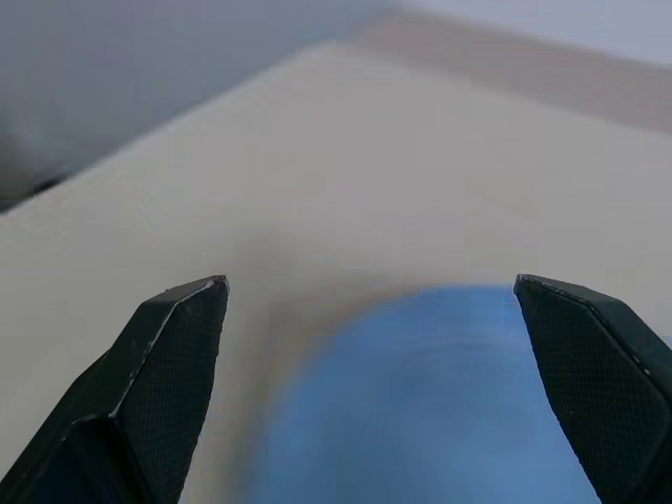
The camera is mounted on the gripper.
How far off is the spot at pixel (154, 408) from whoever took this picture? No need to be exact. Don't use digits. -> six centimetres
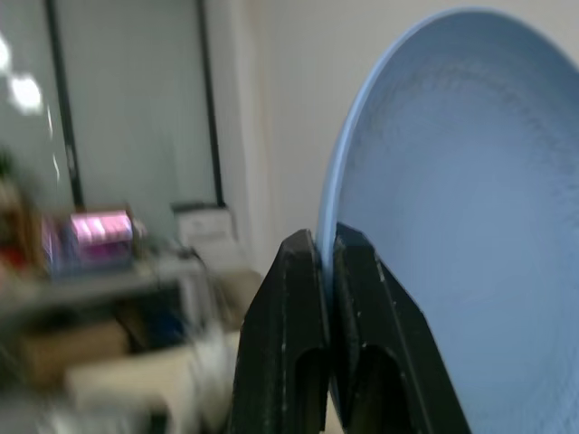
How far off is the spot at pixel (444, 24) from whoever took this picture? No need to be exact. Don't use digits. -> twelve centimetres
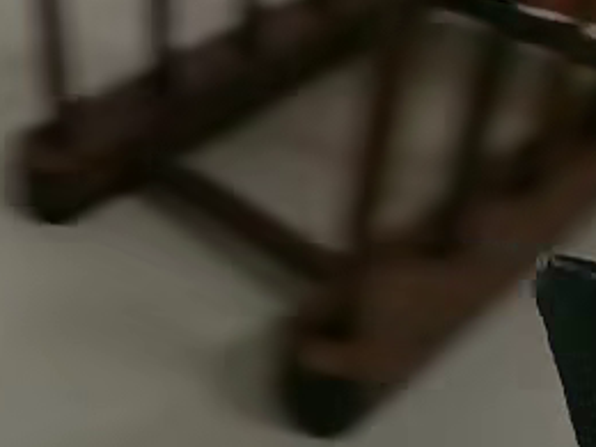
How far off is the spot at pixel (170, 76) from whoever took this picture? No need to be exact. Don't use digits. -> twenty-six centimetres
